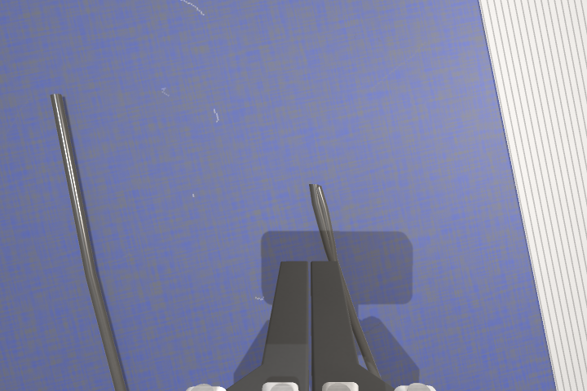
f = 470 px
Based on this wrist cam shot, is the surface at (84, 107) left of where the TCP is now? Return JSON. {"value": true}
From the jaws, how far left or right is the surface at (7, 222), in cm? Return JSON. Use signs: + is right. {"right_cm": -13.4}
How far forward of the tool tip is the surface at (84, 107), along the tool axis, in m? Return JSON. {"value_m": 0.092}
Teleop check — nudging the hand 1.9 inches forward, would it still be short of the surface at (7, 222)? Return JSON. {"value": true}
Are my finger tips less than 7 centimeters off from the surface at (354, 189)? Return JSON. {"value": false}
